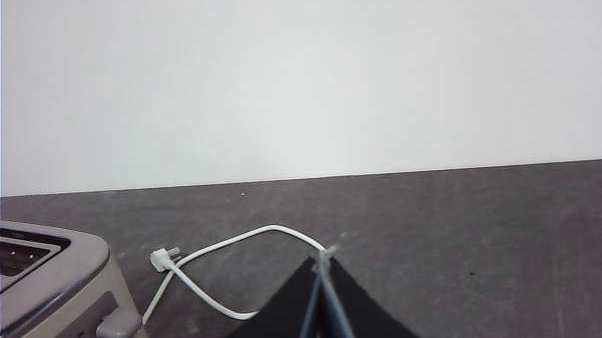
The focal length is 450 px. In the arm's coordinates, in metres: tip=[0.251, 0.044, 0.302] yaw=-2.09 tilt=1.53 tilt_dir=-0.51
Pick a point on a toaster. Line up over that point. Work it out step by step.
Toaster: at (50, 290)
Going straight down, the gripper lands: below the image
Error right in the image ≈ -0.220 m
Error up in the image ≈ 0.161 m
Image right, in the arm's axes = (cos(yaw), sin(yaw)) = (cos(-2.09), sin(-2.09)) = (-0.496, -0.868)
Image up, in the arm's axes = (-sin(yaw), cos(yaw)) = (0.868, -0.496)
Move = error right × image right + error up × image up = -0.220 × (-0.496, -0.868) + 0.161 × (0.868, -0.496) = (0.249, 0.111) m
Target = tip + move = (0.251, 0.044) + (0.249, 0.111) = (0.500, 0.155) m
Distance to move = √(0.249² + 0.111²) = 0.273 m
Lined up before moving (within 0.02 m)? 0.273 ≥ 0.02, so no
